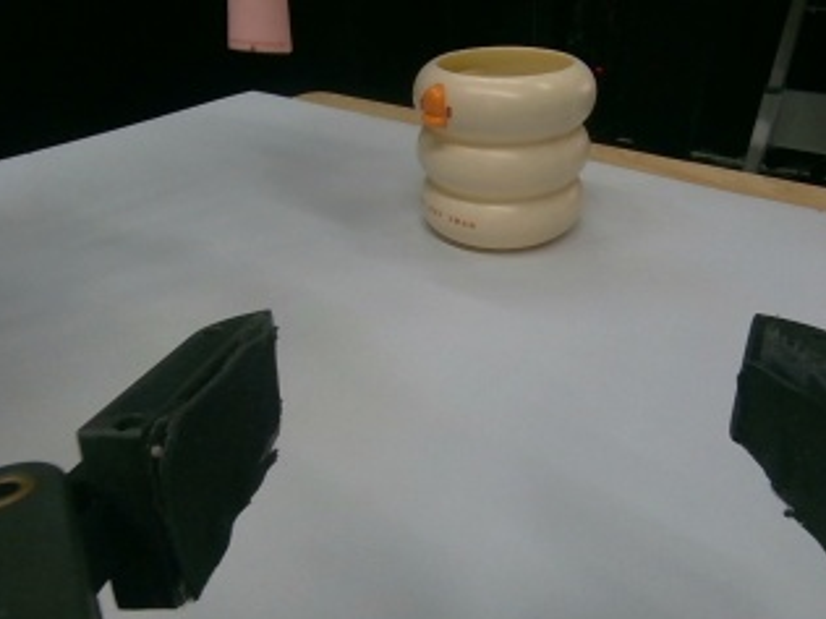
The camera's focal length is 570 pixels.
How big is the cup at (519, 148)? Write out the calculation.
Physical size ≈ 9.7 cm
Edge pixels: (419, 148), (589, 148)
Apparent size = 589 - 419 = 170 px
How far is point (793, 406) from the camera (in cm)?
7.9
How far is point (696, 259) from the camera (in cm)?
32.4
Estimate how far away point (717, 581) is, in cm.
17.0
